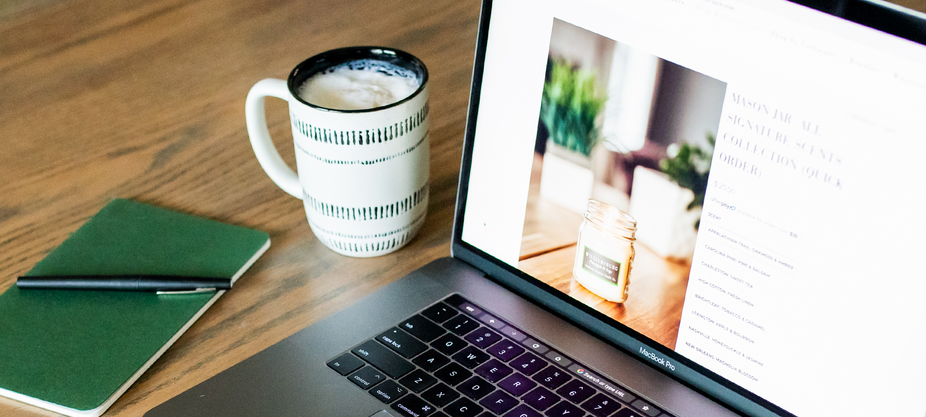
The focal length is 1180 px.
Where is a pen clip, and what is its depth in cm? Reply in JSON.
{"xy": [186, 291], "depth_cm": 75.9}
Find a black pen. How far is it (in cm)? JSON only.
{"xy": [127, 282], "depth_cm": 75.4}
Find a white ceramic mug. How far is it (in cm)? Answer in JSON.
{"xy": [352, 157], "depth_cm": 74.9}
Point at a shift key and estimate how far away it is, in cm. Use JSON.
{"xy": [382, 358], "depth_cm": 70.4}
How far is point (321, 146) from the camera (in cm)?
74.8
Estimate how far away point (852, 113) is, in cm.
60.4
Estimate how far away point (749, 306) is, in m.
0.658
